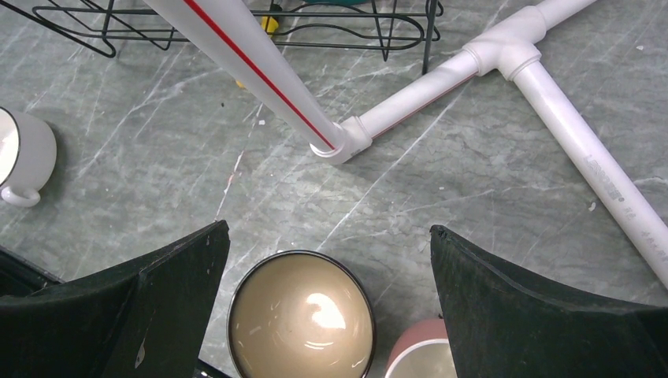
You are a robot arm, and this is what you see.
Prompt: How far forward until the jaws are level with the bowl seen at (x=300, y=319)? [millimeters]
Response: 32 millimeters

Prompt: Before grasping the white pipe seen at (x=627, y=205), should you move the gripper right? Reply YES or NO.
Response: YES

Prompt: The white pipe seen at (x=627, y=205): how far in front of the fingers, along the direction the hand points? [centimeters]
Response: 8.4 centimeters

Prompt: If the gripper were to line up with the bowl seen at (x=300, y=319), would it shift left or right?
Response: Left

